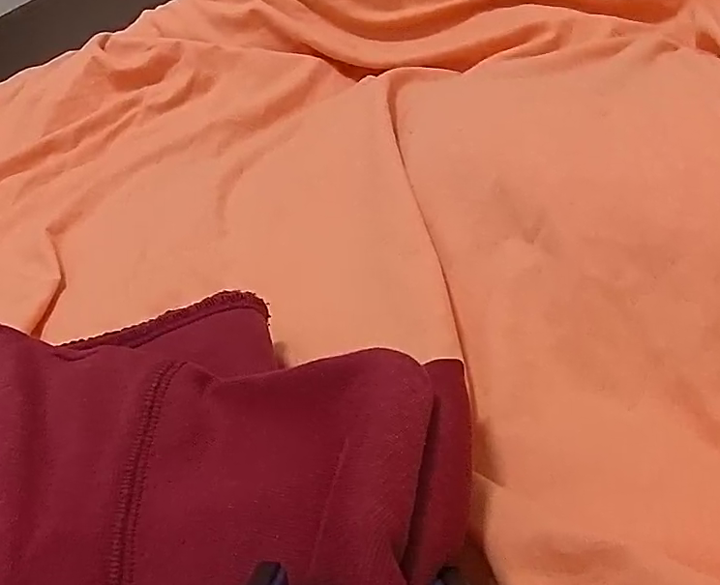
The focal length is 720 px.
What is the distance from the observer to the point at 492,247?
0.954 feet

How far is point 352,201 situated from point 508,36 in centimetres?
29.8

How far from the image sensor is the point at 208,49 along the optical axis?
2.465ft

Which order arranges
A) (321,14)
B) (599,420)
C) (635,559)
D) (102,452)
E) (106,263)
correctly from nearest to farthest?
(635,559) → (102,452) → (599,420) → (106,263) → (321,14)

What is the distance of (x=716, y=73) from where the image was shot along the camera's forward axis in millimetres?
368

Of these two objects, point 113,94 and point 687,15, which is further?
point 113,94

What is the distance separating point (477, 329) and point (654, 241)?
74mm

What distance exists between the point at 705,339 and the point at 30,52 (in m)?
1.971

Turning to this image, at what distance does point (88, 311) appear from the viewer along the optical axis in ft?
1.283

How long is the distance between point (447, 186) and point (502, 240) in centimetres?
5.8

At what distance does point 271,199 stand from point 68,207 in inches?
7.66

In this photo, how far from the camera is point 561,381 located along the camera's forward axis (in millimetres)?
234

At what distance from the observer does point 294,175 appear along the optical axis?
45.6cm

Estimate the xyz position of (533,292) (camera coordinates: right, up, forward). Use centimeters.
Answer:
(6.4, 0.1, 26.3)

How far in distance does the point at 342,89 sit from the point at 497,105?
0.304 m

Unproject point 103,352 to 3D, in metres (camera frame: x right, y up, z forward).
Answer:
(-0.089, -0.019, 0.239)

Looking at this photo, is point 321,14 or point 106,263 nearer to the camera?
point 106,263

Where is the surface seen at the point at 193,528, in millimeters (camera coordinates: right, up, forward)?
(-39, -54, 157)

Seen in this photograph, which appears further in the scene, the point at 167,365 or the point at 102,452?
the point at 167,365

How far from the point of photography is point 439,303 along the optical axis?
0.276 metres

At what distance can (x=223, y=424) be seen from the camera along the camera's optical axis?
0.190 meters

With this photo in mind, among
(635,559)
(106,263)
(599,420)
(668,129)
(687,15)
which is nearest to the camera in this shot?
(635,559)

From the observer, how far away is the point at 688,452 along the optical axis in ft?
0.657
